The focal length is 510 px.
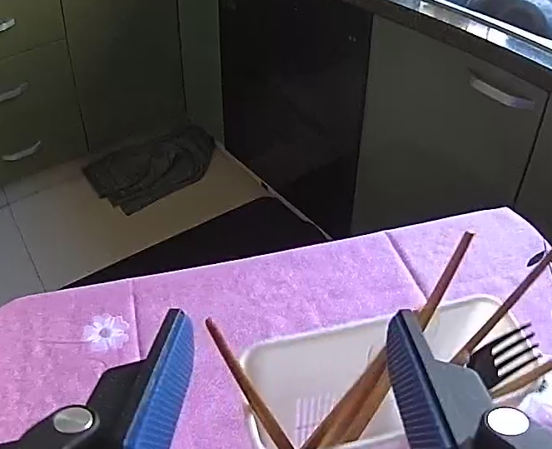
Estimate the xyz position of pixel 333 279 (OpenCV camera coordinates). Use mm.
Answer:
(54, 52, 483)

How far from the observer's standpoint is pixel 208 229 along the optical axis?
160.0 cm

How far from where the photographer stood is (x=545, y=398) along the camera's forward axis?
0.374 metres

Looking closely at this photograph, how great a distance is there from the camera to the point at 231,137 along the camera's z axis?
5.631 feet

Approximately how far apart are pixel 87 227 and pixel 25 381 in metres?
1.283

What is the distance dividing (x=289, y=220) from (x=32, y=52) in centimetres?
98.3

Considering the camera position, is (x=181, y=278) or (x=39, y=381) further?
(x=181, y=278)

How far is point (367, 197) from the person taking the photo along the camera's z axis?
1235 mm

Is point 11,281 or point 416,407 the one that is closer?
point 416,407

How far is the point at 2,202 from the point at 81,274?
0.517 metres

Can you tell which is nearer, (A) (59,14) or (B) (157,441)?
(B) (157,441)

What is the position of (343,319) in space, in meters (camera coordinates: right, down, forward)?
(0.060, 0.085, 0.448)

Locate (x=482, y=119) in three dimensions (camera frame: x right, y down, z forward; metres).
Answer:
(0.366, -0.184, 0.844)

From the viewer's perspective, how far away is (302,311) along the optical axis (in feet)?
1.494

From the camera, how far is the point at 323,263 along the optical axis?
0.498 metres

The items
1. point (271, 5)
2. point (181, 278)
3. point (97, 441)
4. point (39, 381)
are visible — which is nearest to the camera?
point (97, 441)

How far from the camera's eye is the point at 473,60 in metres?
0.803

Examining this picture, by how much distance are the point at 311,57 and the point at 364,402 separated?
1.080 m

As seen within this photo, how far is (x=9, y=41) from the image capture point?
1.340 metres

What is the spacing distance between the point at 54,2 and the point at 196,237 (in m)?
0.864

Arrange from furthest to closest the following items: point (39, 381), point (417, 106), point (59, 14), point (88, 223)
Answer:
point (88, 223)
point (59, 14)
point (417, 106)
point (39, 381)

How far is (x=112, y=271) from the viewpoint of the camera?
1.459 m

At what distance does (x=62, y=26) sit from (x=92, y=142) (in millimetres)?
458
